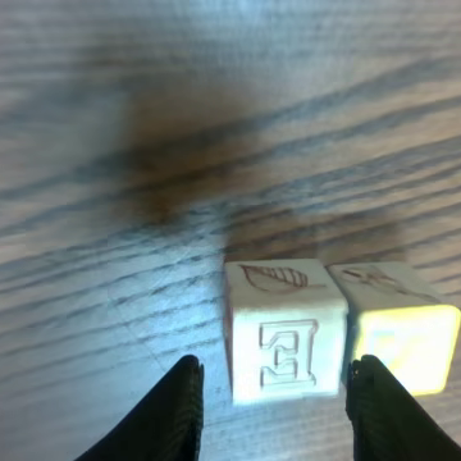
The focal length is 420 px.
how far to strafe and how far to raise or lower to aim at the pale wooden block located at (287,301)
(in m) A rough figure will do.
0.00 meters right, then 0.01 meters up
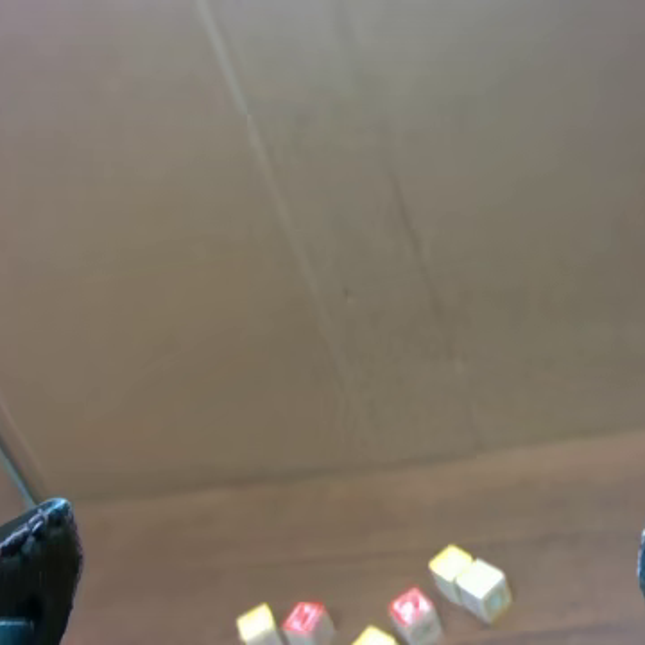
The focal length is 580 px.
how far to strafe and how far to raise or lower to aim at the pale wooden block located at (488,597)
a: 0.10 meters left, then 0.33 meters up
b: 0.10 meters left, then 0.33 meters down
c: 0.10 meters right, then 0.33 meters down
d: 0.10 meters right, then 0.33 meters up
c: 0.10 meters right, then 0.33 meters down
